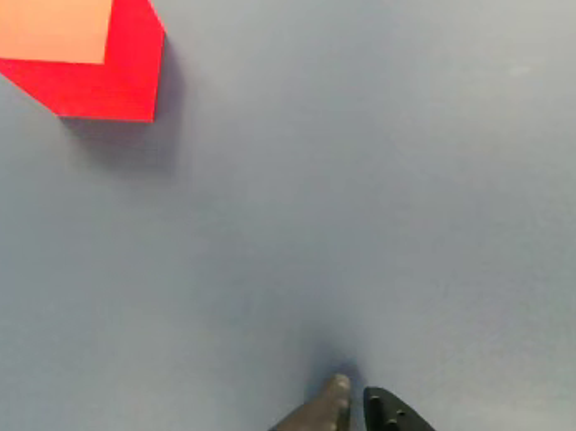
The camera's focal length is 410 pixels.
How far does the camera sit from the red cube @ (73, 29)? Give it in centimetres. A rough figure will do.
13 cm
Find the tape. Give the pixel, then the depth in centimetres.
I can't find the tape in this picture.
